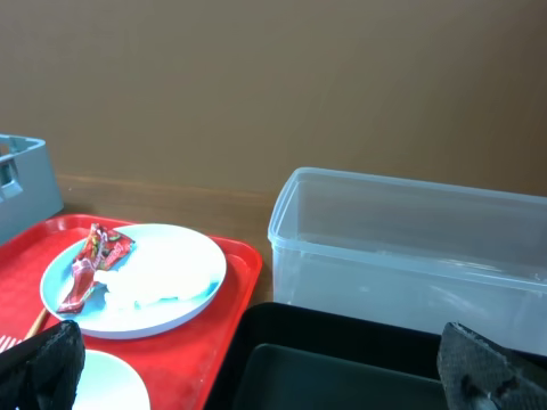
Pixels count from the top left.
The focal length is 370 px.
Q1. To find the red wrapper in a copy of this photo flipped top-to-bottom, should you look on the right or left?
A1. left

Q2. Would turning the camera to the left make the red wrapper drift toward the edge of the frame?
A2. no

